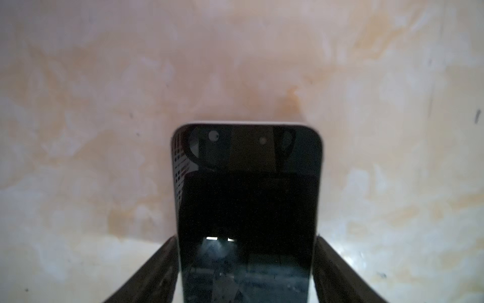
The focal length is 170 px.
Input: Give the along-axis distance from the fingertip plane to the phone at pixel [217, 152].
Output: roughly 8 mm
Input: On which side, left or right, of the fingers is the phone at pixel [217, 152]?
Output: left
